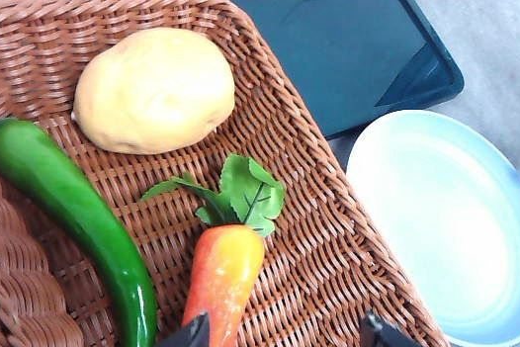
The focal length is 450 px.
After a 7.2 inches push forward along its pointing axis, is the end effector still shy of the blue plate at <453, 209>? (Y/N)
Y
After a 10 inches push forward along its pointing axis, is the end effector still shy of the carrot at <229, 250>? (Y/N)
N
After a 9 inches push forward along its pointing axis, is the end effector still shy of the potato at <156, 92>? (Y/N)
N
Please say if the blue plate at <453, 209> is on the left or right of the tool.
right
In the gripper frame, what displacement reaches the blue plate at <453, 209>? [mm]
143 millimeters right, 41 millimeters down, 255 millimeters forward
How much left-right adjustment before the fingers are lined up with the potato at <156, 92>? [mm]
67 millimeters left
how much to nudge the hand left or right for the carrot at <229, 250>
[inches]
1.2 inches left
